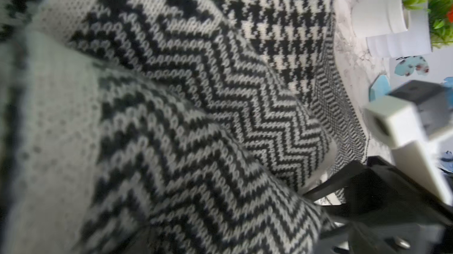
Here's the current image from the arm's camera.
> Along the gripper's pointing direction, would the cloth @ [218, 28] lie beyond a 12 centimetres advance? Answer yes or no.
No.
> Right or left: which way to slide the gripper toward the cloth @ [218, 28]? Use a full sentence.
The lateral correction needed for the cloth @ [218, 28] is to the left.
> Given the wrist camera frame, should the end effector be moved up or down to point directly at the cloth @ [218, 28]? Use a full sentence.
Aiming the end effector at the cloth @ [218, 28] requires, in the camera image, a move up.
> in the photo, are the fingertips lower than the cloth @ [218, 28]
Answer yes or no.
Yes.
